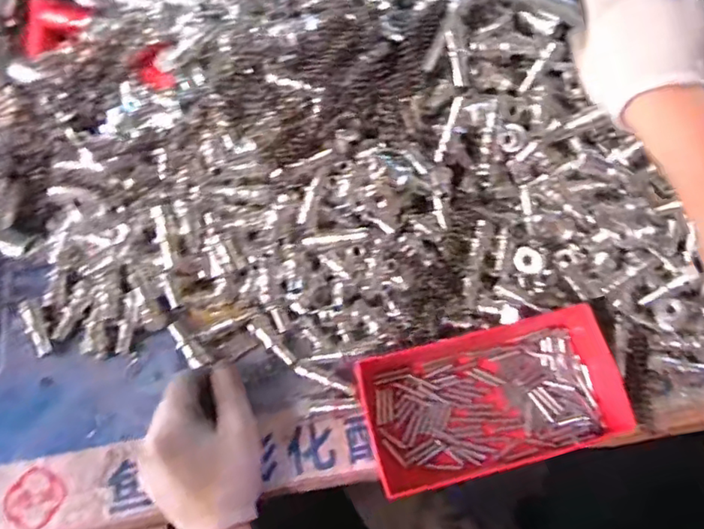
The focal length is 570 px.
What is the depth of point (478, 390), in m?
0.421
